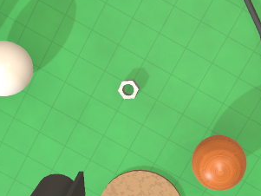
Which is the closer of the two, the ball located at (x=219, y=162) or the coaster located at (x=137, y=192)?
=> The ball
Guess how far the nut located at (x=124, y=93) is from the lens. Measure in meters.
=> About 0.423m
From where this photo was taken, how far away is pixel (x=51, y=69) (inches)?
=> About 17.3in
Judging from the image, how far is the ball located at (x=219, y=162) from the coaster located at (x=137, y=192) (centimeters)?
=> About 11.6cm
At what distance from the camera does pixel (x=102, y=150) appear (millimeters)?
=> About 446mm
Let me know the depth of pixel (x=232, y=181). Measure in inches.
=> About 14.7in
